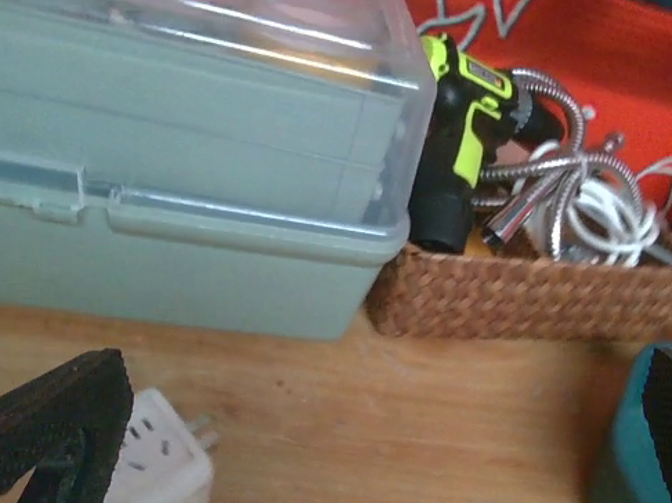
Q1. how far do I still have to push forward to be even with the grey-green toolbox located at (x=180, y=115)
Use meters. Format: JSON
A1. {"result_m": 0.189}

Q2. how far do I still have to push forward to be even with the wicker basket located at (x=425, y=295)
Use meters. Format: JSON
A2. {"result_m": 0.240}

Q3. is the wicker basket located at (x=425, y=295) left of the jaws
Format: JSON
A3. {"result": false}

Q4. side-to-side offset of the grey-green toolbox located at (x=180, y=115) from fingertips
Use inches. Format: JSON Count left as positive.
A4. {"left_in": 4.1}

